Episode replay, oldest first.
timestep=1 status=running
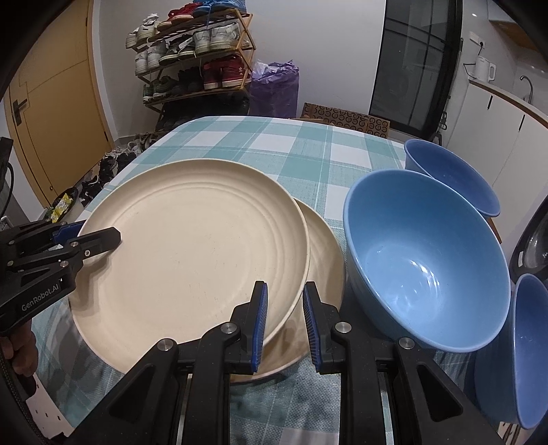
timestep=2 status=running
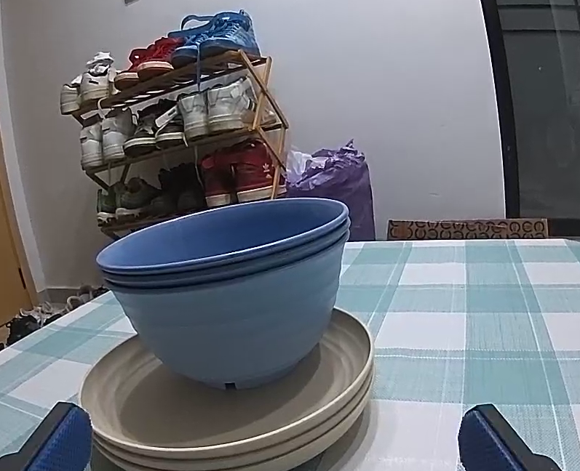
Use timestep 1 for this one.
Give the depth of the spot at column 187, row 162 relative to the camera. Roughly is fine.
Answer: 19 centimetres
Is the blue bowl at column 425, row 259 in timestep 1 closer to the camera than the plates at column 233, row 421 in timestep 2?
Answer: yes
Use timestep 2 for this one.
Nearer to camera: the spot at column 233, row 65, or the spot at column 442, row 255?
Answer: the spot at column 442, row 255
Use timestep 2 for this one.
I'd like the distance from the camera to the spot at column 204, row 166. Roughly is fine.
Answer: 122 centimetres
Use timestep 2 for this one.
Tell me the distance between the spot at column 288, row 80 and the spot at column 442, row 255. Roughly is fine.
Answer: 98 centimetres
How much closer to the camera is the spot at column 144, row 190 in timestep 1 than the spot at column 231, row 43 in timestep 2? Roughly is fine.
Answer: 96 centimetres
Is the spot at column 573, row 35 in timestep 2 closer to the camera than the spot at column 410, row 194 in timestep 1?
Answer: no
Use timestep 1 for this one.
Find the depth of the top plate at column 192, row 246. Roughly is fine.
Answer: 16 centimetres
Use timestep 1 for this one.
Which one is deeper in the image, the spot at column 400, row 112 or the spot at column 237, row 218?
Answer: the spot at column 400, row 112
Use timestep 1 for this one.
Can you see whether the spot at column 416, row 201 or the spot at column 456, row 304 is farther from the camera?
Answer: the spot at column 416, row 201
